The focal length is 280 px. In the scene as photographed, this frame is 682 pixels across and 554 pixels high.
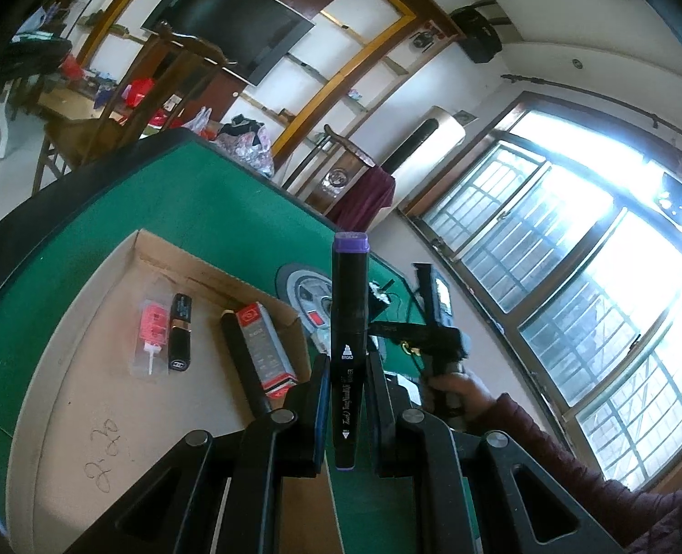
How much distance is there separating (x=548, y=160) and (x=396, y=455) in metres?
2.178

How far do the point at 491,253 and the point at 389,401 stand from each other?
1887 millimetres

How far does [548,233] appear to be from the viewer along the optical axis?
1389mm

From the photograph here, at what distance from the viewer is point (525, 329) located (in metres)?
1.262

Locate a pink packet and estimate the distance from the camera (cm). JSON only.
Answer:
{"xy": [154, 335], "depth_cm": 17.7}

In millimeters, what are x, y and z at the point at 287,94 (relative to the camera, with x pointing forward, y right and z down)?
(1800, -412, -1403)

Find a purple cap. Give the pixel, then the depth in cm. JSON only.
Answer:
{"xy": [351, 244], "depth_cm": 9.3}

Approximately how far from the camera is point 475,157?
1981 millimetres

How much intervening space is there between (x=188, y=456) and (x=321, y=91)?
227.5 cm

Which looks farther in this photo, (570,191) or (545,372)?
(570,191)

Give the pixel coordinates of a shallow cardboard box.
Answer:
[59,416]

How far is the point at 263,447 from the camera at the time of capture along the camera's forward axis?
0.061 m

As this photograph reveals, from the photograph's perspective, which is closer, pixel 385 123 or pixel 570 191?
pixel 570 191

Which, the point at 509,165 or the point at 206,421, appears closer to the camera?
the point at 206,421

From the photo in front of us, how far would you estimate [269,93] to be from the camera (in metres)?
1.763

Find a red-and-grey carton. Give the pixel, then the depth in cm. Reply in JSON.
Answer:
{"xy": [264, 347], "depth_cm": 23.8}

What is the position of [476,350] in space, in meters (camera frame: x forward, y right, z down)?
(1.288, 0.699, 0.370)

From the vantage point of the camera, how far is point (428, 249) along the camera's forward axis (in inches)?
73.76

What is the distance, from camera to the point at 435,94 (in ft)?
6.229

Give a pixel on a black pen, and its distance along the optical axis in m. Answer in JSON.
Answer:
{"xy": [245, 362], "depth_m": 0.230}

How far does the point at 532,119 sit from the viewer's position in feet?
5.484

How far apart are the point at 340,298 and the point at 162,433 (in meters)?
0.156

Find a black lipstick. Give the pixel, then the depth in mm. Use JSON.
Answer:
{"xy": [182, 331], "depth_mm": 195}
